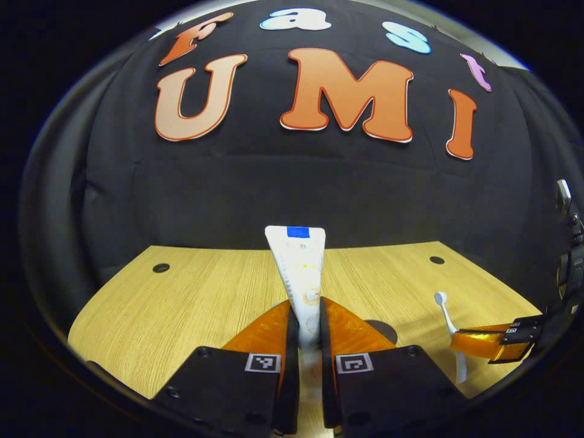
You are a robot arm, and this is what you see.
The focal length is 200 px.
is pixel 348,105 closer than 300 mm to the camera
no
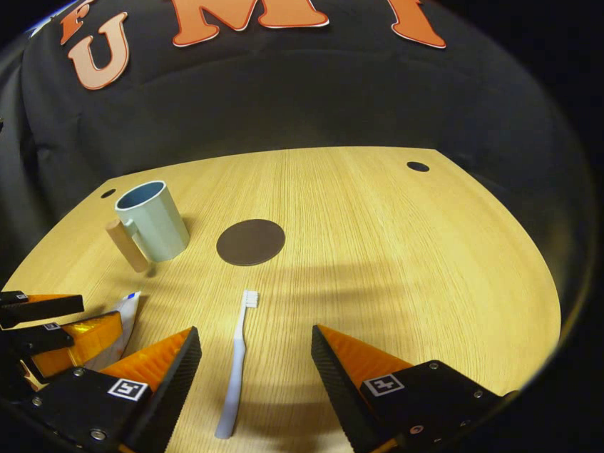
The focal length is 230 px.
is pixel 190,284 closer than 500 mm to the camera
yes
